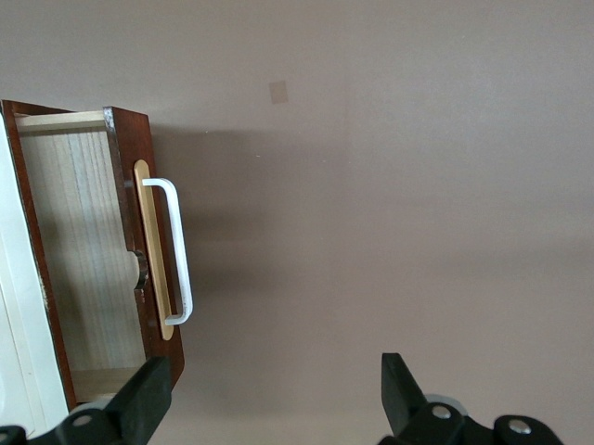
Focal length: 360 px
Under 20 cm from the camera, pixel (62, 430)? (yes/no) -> yes
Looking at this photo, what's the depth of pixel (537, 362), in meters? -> Depth: 0.582 m.
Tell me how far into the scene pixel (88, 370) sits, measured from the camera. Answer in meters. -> Somewhere near 0.444 m.
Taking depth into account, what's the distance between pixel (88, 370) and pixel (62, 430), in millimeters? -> roughly 417 mm
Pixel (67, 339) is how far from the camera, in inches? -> I'd estimate 16.9 in.
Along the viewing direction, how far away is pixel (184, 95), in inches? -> Around 20.0 in.
